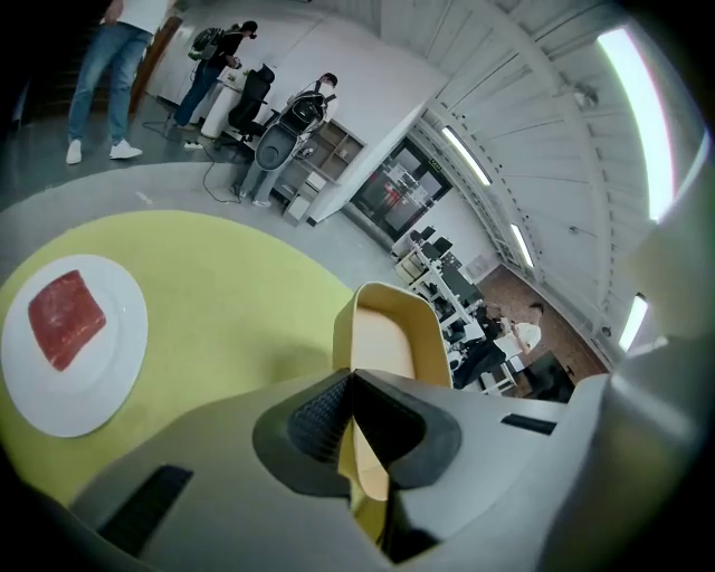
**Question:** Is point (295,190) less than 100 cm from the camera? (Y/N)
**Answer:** N

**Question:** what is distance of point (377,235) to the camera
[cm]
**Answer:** 468.2 cm

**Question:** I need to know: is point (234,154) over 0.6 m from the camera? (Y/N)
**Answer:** Y

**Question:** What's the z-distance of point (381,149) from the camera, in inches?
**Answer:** 79.8 in

